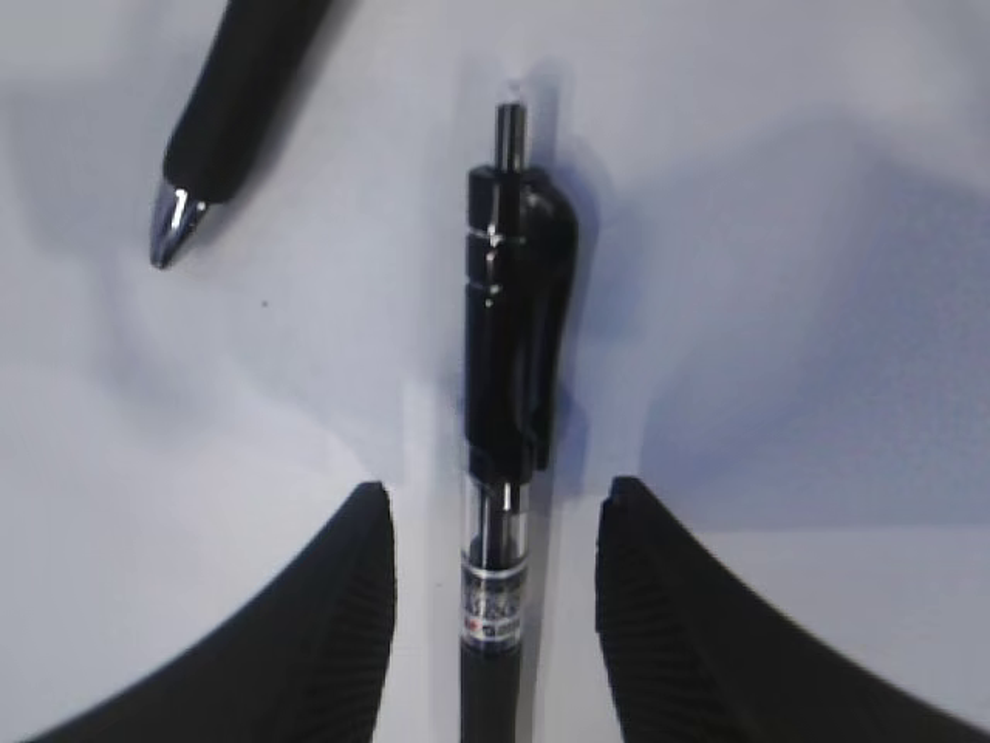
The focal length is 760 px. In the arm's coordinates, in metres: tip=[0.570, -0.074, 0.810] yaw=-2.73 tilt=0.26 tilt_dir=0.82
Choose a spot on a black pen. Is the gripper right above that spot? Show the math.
Black pen: at (503, 435)
Spot straight below the gripper: (492, 497)
Gap right in the picture: about 0.002 m
Gap up in the picture: about 0.012 m
Picture right, in the arm's axes = (cos(yaw), sin(yaw)) = (cos(-2.73), sin(-2.73)) = (-0.916, -0.400)
Picture up, in the arm's axes = (-sin(yaw), cos(yaw)) = (0.400, -0.916)
Move = gap right * picture right + gap up * picture up = 0.002 * (-0.916, -0.400) + 0.012 * (0.400, -0.916) = (0.003, -0.012) m
New position = tip + move = (0.570, -0.074) + (0.003, -0.012) = (0.573, -0.086) m
Distance to move = sqrt(0.003^2 + (-0.012)^2) = 0.012 m
Lined up (within 0.02 m)? 0.012 < 0.02, so yes
